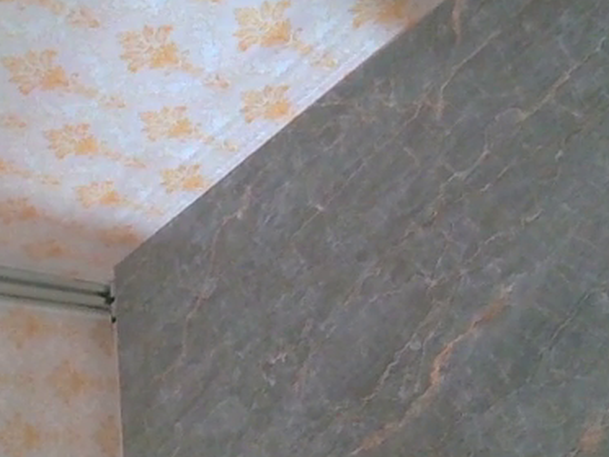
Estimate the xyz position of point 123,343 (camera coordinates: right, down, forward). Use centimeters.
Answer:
(-22.6, 14.4, 78.3)

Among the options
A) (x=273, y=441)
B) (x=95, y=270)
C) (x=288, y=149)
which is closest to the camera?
(x=273, y=441)

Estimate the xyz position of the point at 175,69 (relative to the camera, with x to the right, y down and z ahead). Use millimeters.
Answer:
(-109, -134, 547)

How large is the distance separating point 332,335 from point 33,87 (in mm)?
325

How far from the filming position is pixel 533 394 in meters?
0.39

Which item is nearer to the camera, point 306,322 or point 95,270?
point 306,322

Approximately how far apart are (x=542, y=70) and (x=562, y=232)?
0.11 meters

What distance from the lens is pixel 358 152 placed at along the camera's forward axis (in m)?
0.55

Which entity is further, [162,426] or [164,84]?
[162,426]

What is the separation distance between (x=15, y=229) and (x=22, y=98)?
229mm

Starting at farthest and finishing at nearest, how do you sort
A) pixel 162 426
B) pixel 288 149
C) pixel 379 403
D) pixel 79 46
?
pixel 162 426 > pixel 288 149 > pixel 79 46 > pixel 379 403

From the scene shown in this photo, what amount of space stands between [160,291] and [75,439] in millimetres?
232

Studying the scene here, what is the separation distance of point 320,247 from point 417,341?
0.445 feet

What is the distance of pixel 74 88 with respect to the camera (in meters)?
0.55

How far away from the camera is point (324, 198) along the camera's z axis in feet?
1.88

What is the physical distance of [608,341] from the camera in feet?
1.21

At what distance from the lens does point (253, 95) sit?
1.939 ft

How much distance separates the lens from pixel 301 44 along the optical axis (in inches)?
21.45

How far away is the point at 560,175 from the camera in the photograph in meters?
0.41

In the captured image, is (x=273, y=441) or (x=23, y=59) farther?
(x=273, y=441)

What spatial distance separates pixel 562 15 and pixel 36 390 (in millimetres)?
704

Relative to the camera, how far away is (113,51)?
1.705ft

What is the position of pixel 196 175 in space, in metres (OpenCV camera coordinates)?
(-0.116, -0.056, 0.688)
